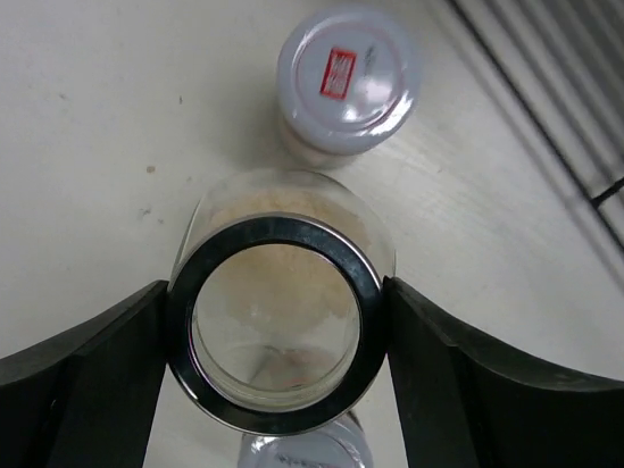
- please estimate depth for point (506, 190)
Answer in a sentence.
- It's roughly 0.294 metres from the lens.
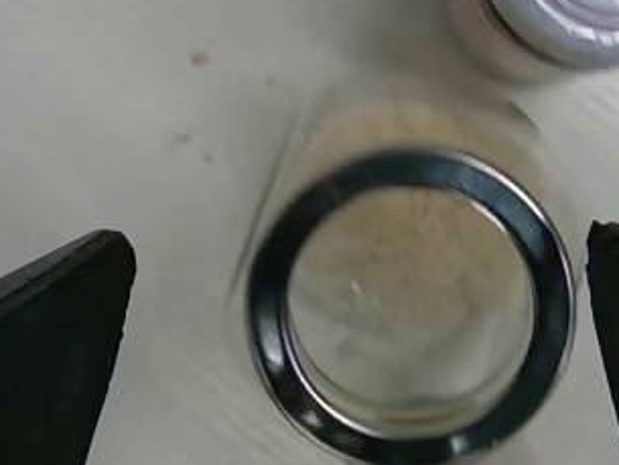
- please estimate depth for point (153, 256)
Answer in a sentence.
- It's roughly 0.274 metres from the lens.
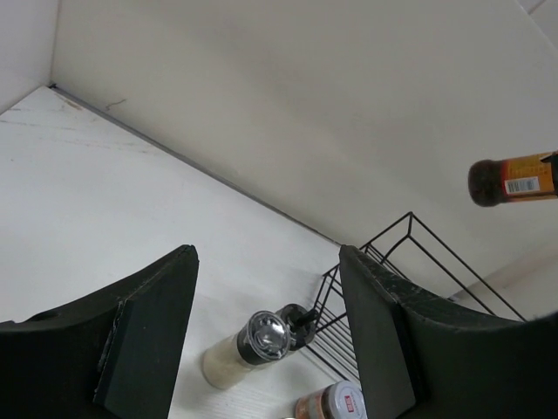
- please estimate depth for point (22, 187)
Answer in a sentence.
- It's roughly 0.471 metres from the lens.
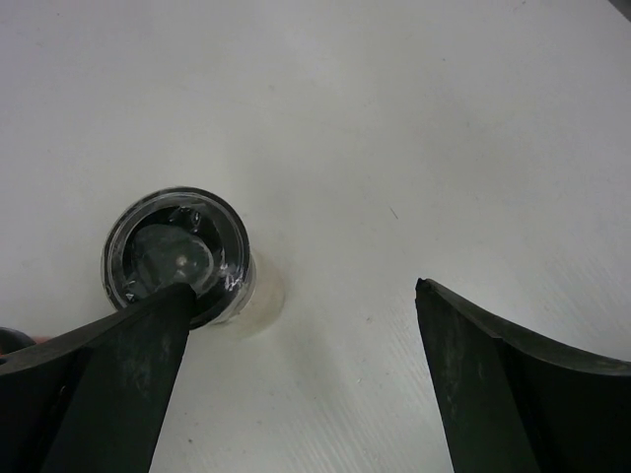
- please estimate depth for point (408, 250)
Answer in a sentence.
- It's roughly 0.286 metres from the lens.
